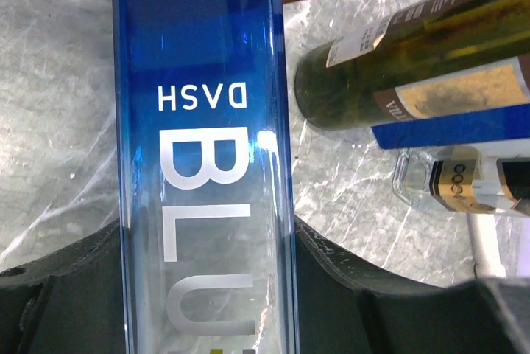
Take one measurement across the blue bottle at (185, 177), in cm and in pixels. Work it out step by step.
Actual span ≈ 5.7 cm
Edges: (120, 180), (290, 173)
Span in the image = √((290 − 120)² + (180 − 173)²) = 170 px
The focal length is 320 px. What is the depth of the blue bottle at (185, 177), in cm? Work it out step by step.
Distance from the camera = focal length × actual span / span in the image = 320 × 5.7 / 170 = 10.7 cm
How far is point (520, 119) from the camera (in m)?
0.24
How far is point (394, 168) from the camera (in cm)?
35.4
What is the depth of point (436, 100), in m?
0.19
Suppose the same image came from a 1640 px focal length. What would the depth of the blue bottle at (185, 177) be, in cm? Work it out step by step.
Distance from the camera = focal length × actual span / span in the image = 1640 × 5.7 / 170 = 55.0 cm
